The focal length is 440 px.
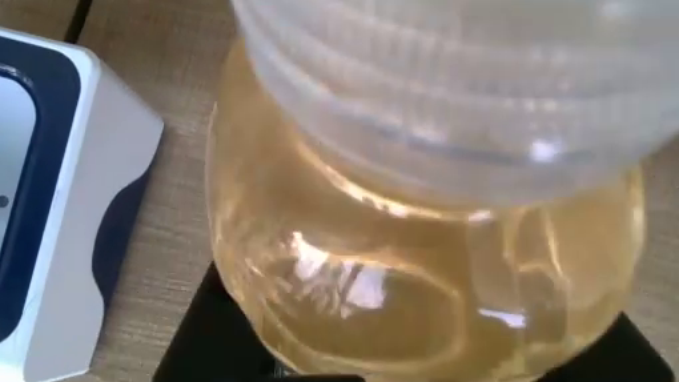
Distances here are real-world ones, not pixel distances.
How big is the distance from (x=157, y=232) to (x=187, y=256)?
15 mm

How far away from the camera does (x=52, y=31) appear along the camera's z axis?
0.18m

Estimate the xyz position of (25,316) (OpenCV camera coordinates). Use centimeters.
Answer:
(-8.8, 3.5, 12.1)

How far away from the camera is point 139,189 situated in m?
0.17

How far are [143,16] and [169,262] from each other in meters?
0.11

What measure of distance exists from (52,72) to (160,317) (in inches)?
3.61

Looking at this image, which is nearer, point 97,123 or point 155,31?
point 97,123

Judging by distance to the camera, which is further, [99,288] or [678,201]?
[678,201]

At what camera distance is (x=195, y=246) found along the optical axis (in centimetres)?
16.9

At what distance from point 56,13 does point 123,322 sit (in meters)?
0.13

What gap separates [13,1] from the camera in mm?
180

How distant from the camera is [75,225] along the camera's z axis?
133mm

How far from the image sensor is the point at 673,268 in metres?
0.19

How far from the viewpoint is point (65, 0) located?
7.23 inches

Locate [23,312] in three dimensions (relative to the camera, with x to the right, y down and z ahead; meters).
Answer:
(-0.089, 0.034, 0.121)

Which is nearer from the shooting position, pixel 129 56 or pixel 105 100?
pixel 105 100

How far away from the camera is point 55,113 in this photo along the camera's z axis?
12.4cm

